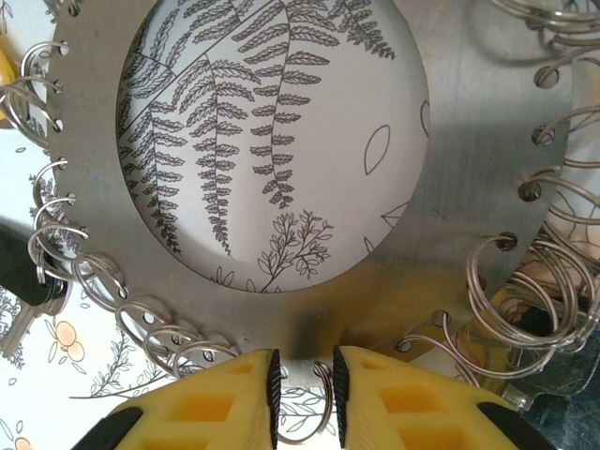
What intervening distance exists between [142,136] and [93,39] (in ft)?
0.110

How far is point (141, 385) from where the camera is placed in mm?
125

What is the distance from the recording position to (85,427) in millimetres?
137

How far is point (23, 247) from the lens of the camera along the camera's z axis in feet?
0.441

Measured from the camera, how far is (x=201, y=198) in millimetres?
108

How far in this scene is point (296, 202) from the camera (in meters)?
0.098

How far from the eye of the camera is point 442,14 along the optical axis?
0.082 m

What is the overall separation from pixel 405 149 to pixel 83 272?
11.3 cm

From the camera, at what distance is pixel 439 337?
8.9 centimetres

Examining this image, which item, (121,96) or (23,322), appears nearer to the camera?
(121,96)

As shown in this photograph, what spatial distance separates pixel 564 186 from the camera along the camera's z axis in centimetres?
7.8

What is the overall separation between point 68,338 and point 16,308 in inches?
1.13

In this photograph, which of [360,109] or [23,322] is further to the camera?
[23,322]

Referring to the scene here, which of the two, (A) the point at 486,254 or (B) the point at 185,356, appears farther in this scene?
(B) the point at 185,356

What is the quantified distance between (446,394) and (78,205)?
0.119m

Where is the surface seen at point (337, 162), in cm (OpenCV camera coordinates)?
(0.9, -1.6, 9.4)

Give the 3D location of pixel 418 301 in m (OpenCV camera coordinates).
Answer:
(0.029, 0.019, 0.090)

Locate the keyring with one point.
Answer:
(530, 191)
